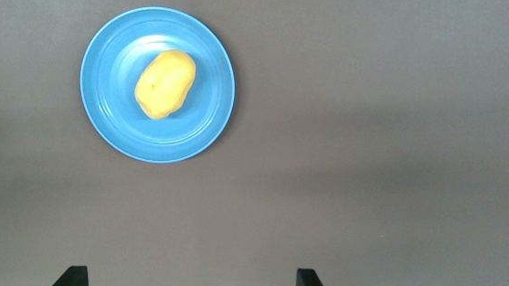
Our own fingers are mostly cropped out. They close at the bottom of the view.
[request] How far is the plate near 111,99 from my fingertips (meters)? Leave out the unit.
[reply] 0.359
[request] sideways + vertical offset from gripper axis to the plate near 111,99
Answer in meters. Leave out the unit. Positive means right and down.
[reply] (-0.130, -0.087)
